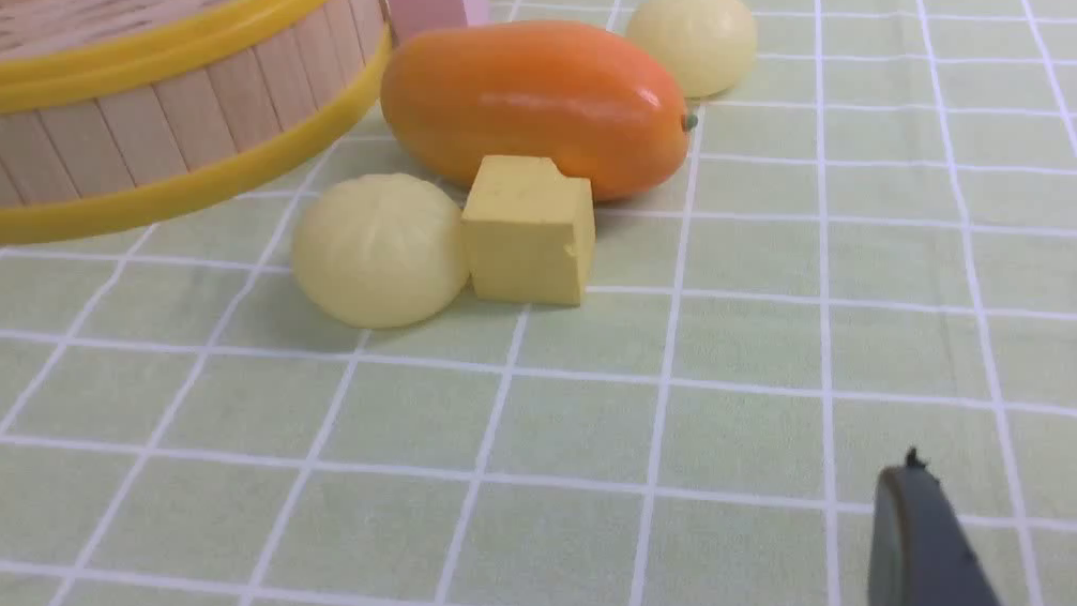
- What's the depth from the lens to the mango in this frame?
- The mango sits about 31.1 cm away.
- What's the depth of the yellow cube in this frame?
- The yellow cube sits about 28.7 cm away.
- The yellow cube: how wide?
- The yellow cube: about 4.3 cm.
